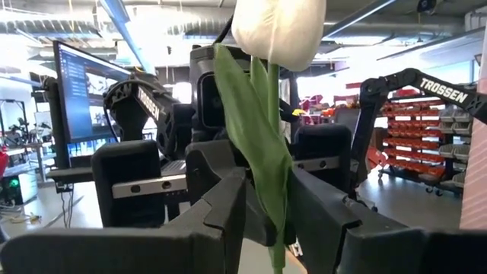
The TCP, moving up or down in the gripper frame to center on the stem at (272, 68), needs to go 1.9 inches up.
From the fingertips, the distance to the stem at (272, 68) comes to 1.9 inches.
